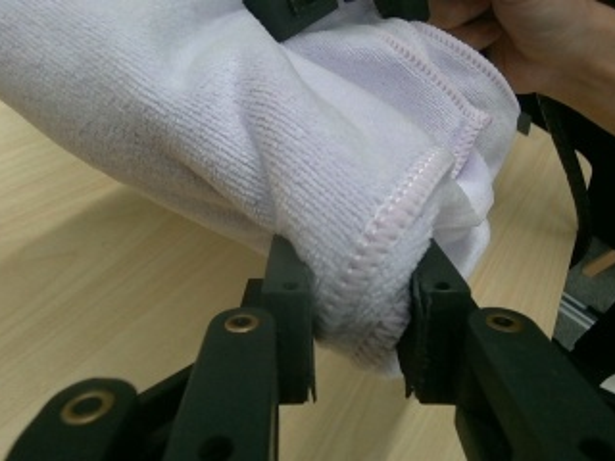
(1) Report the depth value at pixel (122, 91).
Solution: 94 millimeters
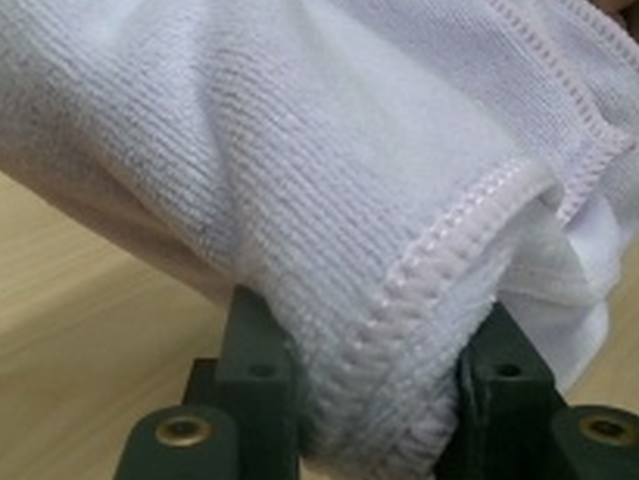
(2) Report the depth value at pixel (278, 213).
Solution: 87 millimeters
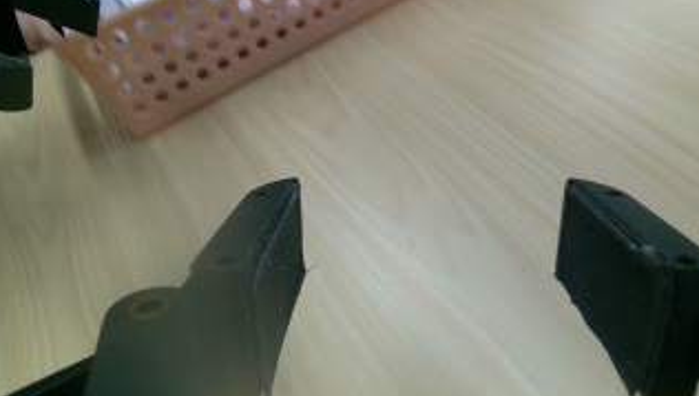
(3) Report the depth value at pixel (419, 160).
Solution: 264 millimeters
